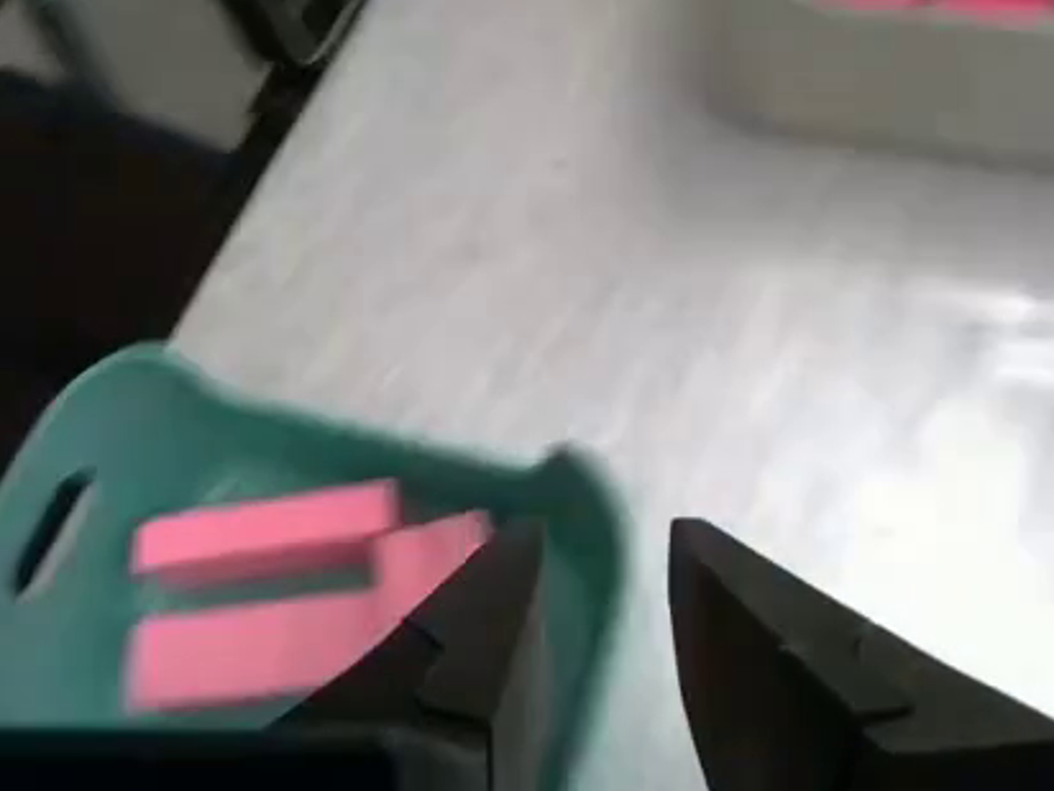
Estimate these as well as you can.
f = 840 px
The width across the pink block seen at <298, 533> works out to 2 cm.
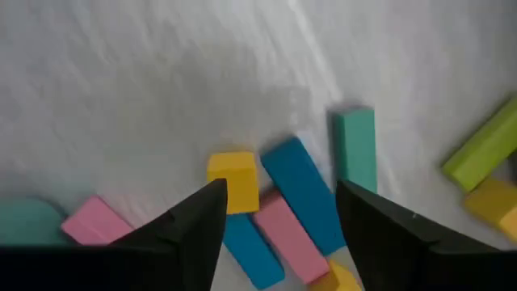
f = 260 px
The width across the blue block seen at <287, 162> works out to 3 cm.
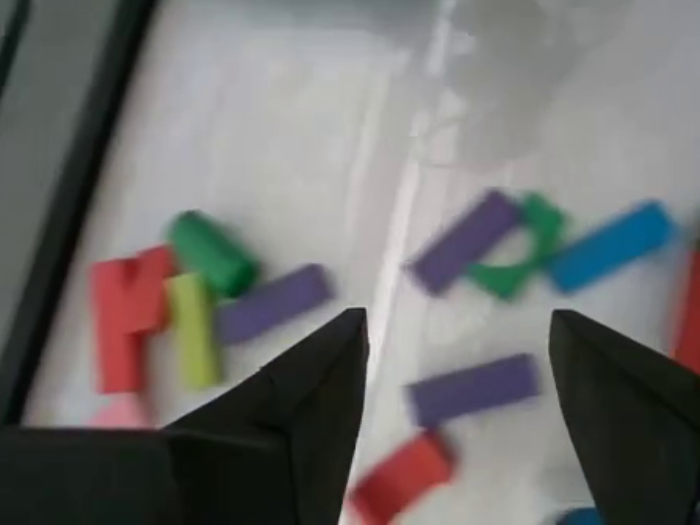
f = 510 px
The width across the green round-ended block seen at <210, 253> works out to 3 cm.
